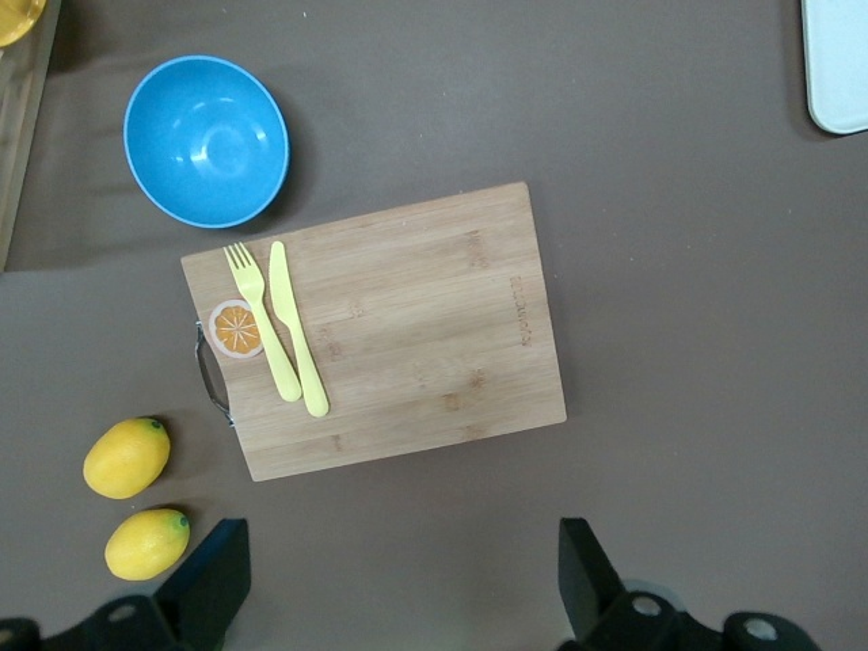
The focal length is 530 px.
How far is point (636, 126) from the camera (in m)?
0.477
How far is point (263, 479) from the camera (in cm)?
54.0
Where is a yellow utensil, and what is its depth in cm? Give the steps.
Position in the image: (246, 271)
Edges: (235, 245), (296, 400)
Span in pixels = √((296 − 235)² + (400 − 245)²) = 167 px
Physical span ≈ 15.8 cm
Distance = focal length × physical span ÷ span in pixels = 530 × 15.8 ÷ 167 = 50.1 cm
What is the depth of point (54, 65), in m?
0.465
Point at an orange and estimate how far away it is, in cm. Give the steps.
Position in the image: (233, 331)
Edges: (224, 303), (242, 358)
Span in pixels = √((242 − 224)² + (358 − 303)²) = 58 px
Physical span ≈ 5.6 cm
Distance = focal length × physical span ÷ span in pixels = 530 × 5.6 ÷ 58 = 51.2 cm
